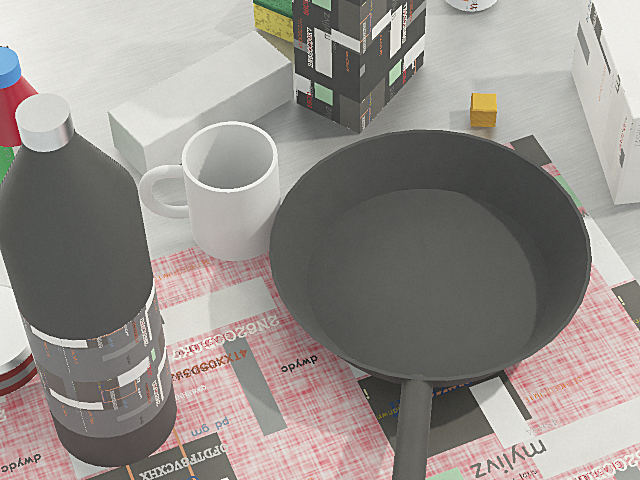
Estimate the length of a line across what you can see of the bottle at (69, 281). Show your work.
Actual size: about 8.6 cm
Edges: (13, 292), (151, 267)
Size in the image = sqrt((151 - 13)^2 + (292 - 267)^2) = 140 px
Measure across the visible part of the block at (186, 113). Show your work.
Actual size: about 16.1 cm
Edges: (119, 151), (287, 58)
Size in the image = sqrt((287 - 119)^2 + (151 - 58)^2) = 192 px
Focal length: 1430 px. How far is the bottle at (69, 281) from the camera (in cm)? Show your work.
Distance from the camera = focal length * actual size / size in the image = 1430 * 8.6 / 140 = 87.8 cm
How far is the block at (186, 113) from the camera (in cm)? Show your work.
Distance from the camera = focal length * actual size / size in the image = 1430 * 16.1 / 192 = 119.9 cm
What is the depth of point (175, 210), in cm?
112.1
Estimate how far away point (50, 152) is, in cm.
79.5
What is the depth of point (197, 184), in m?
1.061
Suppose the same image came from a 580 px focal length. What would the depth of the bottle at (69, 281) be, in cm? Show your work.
Distance from the camera = focal length * actual size / size in the image = 580 * 8.6 / 140 = 35.6 cm
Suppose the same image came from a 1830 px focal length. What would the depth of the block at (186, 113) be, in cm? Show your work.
Distance from the camera = focal length * actual size / size in the image = 1830 * 16.1 / 192 = 153.5 cm
